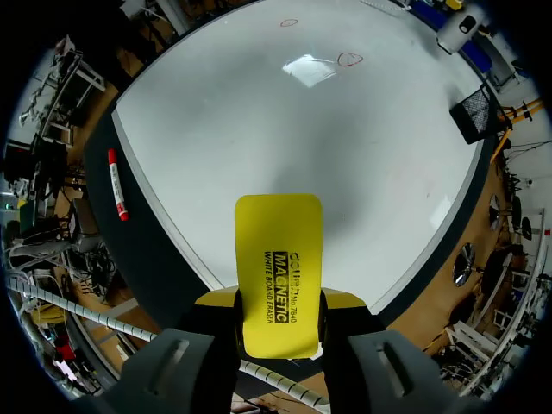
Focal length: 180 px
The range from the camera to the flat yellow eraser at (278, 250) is 89 millimetres.
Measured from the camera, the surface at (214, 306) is 75 millimetres away.
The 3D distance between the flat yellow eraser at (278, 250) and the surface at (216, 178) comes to 140 millimetres.
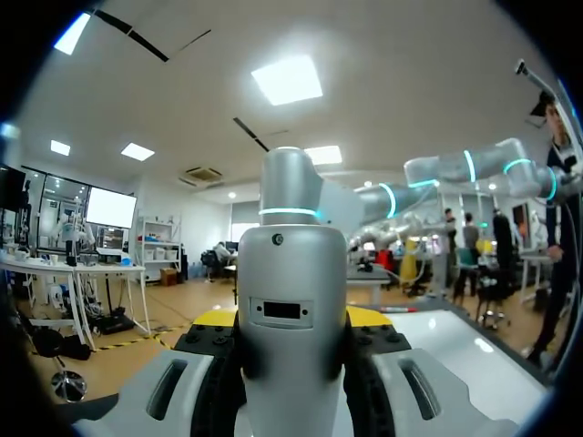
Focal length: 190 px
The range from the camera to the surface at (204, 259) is 4631 millimetres.
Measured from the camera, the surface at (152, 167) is 3163 millimetres away.
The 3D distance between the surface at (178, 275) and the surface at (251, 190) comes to 2847 millimetres.
